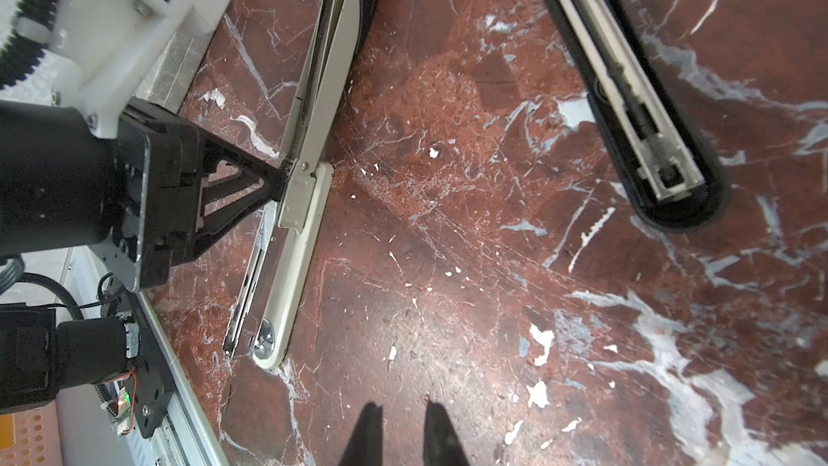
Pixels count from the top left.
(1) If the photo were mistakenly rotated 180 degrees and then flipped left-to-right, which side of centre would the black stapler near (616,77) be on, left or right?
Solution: Right.
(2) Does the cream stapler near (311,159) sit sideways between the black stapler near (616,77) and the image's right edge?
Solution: No.
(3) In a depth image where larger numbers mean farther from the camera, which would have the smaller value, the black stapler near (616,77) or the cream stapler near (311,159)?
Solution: The black stapler.
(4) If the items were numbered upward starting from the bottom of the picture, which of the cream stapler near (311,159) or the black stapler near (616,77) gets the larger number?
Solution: The black stapler.
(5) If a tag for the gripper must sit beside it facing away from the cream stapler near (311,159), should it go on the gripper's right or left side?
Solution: Right.
